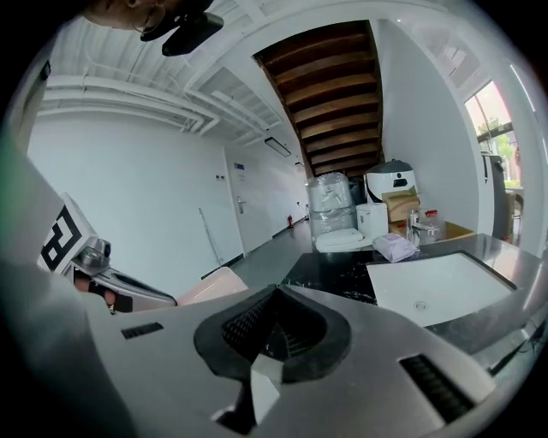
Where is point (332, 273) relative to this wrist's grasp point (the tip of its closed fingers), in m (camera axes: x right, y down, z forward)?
(0.201, 0.133, 0.305)

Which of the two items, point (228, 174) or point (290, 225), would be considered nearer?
point (228, 174)

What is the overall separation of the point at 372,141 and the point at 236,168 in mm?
2513

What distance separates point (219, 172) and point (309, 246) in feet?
6.753

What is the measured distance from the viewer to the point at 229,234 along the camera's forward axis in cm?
213.6

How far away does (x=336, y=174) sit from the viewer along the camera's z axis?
55.19 inches

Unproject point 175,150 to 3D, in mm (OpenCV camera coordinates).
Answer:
(-1396, -948, 1389)

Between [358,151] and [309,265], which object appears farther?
[358,151]

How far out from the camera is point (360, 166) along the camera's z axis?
7.002ft

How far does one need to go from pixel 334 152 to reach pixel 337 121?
58.0cm

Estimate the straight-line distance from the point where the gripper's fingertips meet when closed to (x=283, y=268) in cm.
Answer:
168.2

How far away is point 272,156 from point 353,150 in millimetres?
2434

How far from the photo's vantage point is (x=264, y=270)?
1.707 meters

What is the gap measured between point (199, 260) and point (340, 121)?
9.310 ft

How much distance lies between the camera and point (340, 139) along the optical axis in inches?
69.00

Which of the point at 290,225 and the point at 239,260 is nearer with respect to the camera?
the point at 239,260

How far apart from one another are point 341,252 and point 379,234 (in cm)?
69.6

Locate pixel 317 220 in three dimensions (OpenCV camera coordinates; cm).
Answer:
(49.2, 0.6, 153.4)

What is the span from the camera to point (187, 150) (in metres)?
1.547

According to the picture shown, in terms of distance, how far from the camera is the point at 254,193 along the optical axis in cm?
283.7

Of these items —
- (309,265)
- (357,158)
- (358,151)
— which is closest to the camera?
(309,265)

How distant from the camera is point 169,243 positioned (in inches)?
51.30

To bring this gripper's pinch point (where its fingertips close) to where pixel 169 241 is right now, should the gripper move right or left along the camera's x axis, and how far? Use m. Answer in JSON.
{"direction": "left", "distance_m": 1.294}

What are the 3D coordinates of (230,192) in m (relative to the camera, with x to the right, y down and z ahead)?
(-0.827, -0.486, 2.237)

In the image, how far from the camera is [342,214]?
1402 millimetres

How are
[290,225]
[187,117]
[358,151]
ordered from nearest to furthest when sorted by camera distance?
1. [187,117]
2. [358,151]
3. [290,225]

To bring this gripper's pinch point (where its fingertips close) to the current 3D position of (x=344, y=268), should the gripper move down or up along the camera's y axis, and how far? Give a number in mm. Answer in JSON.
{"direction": "down", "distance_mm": 123}
